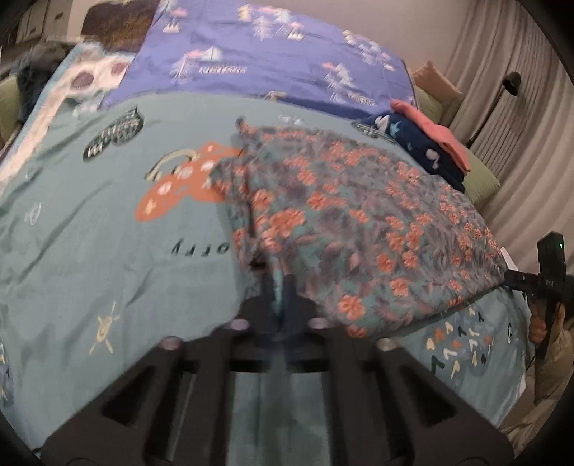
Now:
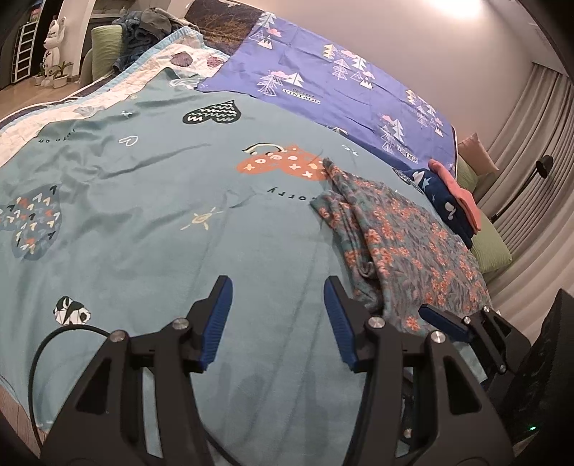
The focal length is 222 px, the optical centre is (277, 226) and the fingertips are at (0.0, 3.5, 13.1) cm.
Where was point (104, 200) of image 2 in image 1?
[25, 319]
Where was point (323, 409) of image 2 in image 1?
out of view
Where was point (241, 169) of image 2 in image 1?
[140, 215]
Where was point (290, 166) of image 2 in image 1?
[203, 185]
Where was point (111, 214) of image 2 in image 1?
[33, 340]
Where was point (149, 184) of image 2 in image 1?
[55, 277]
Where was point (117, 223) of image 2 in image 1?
[42, 349]
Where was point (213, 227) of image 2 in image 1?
[116, 348]
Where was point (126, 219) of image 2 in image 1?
[47, 341]
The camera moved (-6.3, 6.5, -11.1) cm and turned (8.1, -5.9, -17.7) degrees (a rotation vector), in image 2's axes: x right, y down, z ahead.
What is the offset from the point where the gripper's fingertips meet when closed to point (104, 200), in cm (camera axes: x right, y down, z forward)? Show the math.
Same point in image 1: (25, 319)
Lens distortion: too large to triangulate
Depth ≈ 23.0 cm
Right of the camera ≈ -23.5 cm
Down from the camera ≈ -3.6 cm
Offset = (right, down, depth) - fingertips = (-23.5, -3.6, 23.0) - (0.0, 3.5, 13.1) = (-23.5, -7.1, 9.9) cm
Would closing now pinch that exact spot? no
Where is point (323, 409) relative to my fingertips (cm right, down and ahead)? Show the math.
Same point in image 1: out of view, so can't triangulate
Depth ≈ 11.1 cm
Right of the camera ≈ 3.2 cm
Down from the camera ≈ 12.6 cm
Offset = (right, down, depth) - fingertips = (3.2, 12.6, 11.1) - (0.0, 3.5, 13.1) = (3.2, 9.1, -2.0) cm
Would closing now pinch that exact spot? no
